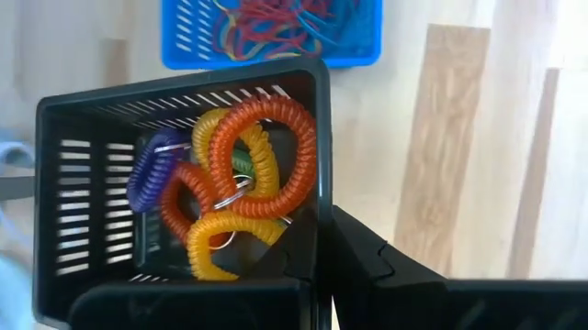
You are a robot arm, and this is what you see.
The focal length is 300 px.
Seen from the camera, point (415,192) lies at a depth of 9.7 in.
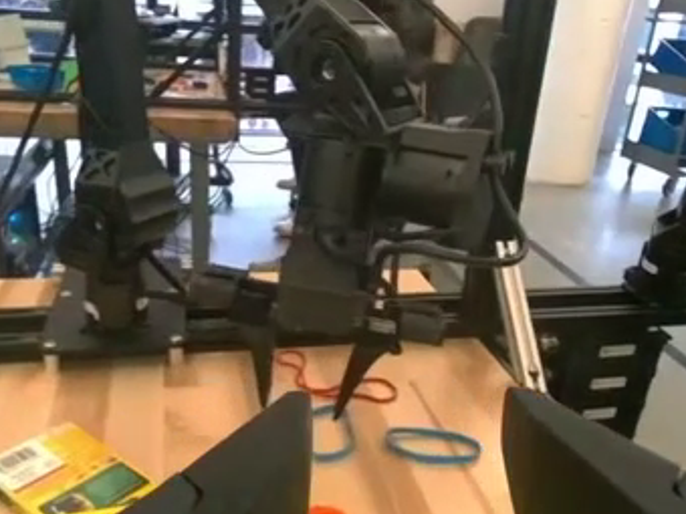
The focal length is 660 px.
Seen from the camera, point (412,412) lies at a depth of 21.6 in.
